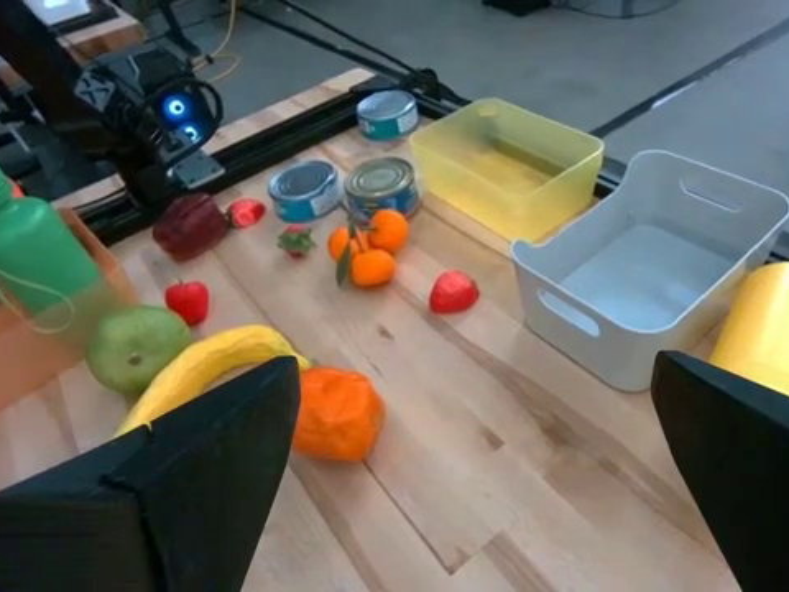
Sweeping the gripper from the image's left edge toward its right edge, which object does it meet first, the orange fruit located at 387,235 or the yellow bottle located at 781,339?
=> the orange fruit
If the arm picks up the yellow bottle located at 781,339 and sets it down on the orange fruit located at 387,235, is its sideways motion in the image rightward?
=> no
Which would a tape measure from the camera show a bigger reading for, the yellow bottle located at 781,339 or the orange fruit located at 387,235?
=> the orange fruit
